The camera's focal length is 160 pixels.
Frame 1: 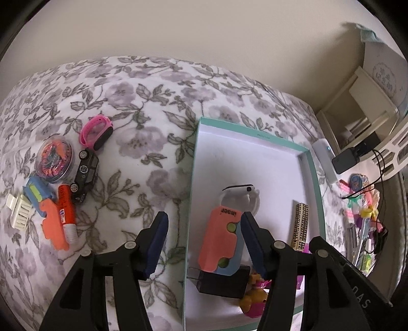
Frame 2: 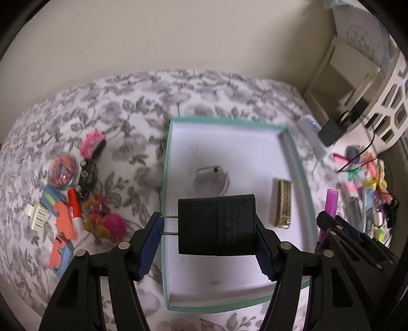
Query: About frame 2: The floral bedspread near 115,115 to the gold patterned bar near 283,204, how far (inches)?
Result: 14.8 inches
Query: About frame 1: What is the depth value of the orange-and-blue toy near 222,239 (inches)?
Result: 5.6 inches
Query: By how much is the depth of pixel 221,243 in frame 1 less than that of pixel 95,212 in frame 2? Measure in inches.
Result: 1.6 inches
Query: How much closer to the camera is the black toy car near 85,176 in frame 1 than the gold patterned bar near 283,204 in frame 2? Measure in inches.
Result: 2.6 inches
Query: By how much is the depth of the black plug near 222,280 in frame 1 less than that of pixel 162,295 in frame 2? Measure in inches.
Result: 0.9 inches
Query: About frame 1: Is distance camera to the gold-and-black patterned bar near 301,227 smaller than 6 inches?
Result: Nope
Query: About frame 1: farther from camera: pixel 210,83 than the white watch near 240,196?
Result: Yep
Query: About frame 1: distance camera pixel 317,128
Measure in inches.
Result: 15.0 inches
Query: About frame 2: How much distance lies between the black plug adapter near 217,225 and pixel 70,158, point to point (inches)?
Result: 11.2 inches
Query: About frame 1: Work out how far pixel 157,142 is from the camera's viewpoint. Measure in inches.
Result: 8.7 inches
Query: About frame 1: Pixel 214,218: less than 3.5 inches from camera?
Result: Nope
